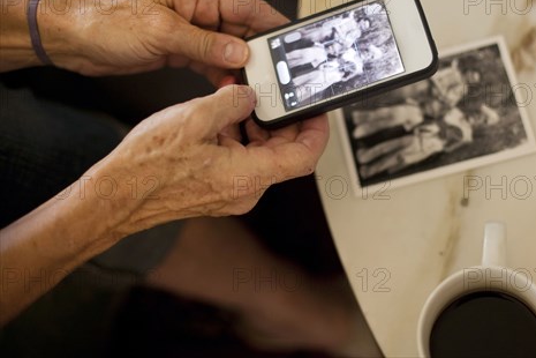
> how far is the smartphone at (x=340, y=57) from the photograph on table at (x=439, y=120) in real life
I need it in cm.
8.2 cm
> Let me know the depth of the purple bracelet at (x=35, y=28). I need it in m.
0.706 m
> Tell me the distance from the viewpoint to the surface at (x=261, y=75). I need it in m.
0.666 m
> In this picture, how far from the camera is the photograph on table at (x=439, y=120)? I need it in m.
0.666 m
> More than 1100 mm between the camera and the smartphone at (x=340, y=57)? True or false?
False
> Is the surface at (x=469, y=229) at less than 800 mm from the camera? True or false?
True
